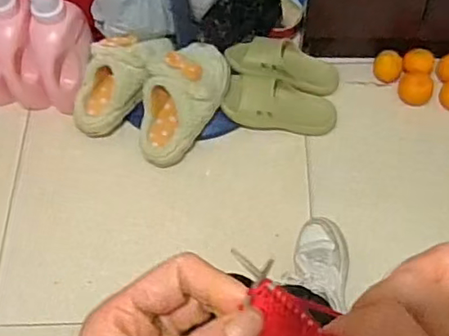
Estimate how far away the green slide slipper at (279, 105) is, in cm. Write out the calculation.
Edge pixels: (223, 98), (337, 112)
Actual span parallel to the image plane ≈ 23.6 cm
Span in the image = √((337 - 223)² + (112 - 98)²) = 115 px
Focal length ≈ 590 px
Distance from the camera = focal length × actual span / span in the image = 590 × 23.6 / 115 = 121.1 cm
